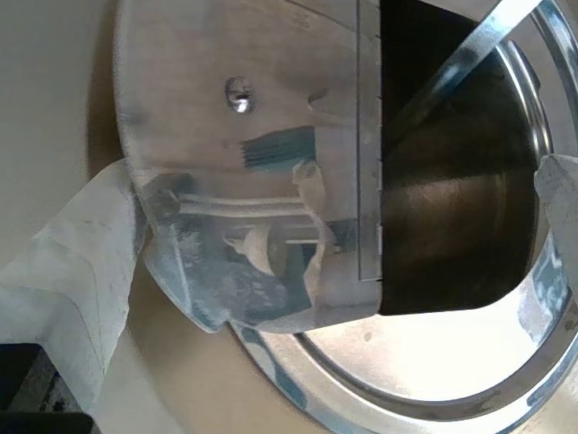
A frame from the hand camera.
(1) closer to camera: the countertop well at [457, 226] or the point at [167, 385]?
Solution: point at [167, 385]
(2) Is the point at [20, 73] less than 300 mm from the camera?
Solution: yep
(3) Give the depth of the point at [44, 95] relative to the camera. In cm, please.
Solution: 15.2
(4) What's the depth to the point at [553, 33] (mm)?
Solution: 262
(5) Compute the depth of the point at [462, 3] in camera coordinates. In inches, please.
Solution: 9.2
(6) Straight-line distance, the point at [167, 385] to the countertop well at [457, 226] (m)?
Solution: 0.144
